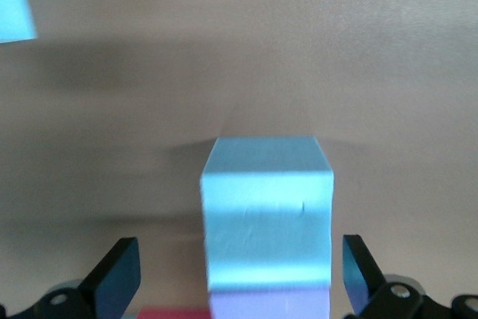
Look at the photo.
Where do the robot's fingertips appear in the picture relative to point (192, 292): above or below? above
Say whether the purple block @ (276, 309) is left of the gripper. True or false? false
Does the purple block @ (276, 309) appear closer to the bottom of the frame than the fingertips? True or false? true
